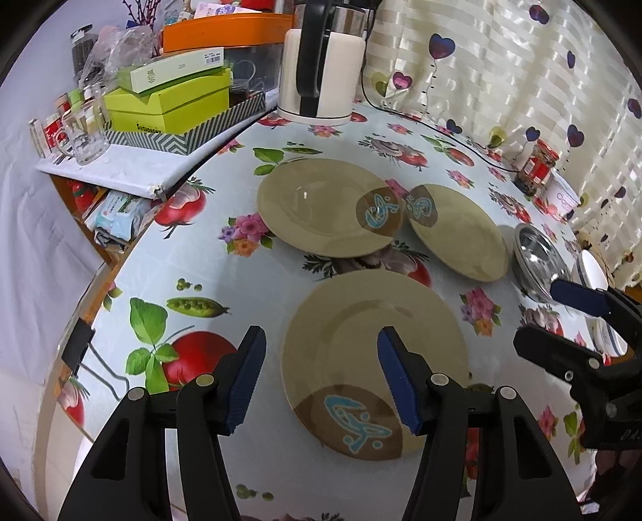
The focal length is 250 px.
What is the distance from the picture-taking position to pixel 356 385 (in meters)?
0.160

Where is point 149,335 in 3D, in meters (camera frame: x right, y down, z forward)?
(-0.137, 0.054, 0.160)

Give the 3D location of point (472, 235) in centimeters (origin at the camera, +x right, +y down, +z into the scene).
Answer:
(19.1, -4.1, 26.2)

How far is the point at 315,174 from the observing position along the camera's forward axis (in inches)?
10.59

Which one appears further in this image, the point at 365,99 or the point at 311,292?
the point at 365,99

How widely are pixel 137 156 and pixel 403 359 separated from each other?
17.62 inches

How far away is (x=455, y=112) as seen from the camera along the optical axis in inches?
17.40

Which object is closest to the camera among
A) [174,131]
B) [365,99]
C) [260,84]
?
[174,131]

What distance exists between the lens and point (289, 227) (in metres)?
0.218

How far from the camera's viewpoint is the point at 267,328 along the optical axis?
7.08 inches

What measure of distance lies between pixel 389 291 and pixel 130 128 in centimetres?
51.0

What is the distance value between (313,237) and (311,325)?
80 millimetres

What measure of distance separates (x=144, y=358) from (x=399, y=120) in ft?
2.013

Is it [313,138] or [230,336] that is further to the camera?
[313,138]

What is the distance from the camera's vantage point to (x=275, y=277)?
0.205m

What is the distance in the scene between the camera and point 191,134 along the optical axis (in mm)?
279

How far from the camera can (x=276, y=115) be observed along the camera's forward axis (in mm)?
392

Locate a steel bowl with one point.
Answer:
(538, 261)
